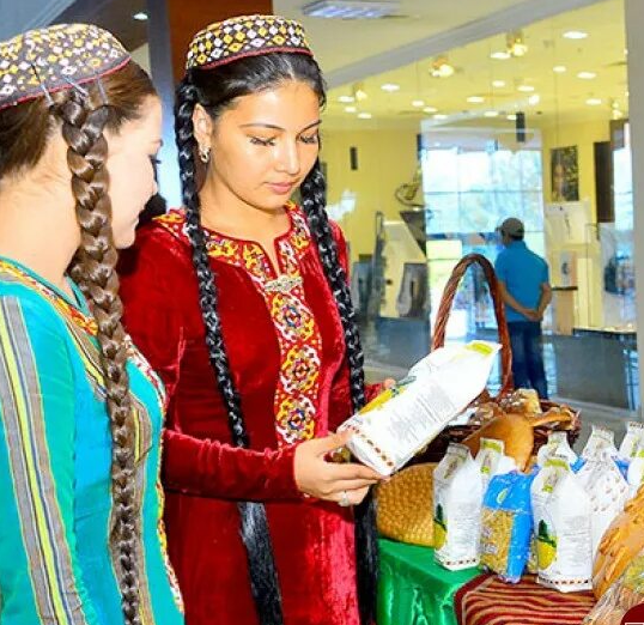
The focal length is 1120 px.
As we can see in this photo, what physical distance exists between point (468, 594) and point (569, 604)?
155 mm

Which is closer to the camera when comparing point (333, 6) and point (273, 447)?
point (273, 447)

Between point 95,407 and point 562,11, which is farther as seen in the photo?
point 562,11

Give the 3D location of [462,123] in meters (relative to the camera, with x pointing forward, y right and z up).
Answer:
(9.97, 1.25, 1.68)

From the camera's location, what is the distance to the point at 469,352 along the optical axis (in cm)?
138

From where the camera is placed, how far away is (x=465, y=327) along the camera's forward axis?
31.6 ft

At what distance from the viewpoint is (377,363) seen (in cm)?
1108

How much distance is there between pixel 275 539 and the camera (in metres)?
1.61

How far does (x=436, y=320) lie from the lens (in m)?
2.03

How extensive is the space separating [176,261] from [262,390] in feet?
0.73

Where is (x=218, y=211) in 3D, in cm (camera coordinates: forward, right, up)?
(167, -15, 15)

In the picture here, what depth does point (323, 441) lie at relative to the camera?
1.46 meters

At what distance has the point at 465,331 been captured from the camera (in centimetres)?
958

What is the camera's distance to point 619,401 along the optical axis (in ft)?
26.8

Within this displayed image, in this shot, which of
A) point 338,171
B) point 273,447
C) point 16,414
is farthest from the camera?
point 338,171

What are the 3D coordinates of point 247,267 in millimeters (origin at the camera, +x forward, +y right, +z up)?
(1640, -110, 66)

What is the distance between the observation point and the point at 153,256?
1.61 metres

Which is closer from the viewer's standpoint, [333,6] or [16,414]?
[16,414]

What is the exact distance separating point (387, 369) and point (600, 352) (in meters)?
3.01

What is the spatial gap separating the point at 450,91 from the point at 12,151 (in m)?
9.29

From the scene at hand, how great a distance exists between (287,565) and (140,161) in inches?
28.6

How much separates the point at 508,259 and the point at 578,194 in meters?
1.35

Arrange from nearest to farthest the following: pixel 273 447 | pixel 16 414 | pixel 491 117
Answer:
pixel 16 414 < pixel 273 447 < pixel 491 117
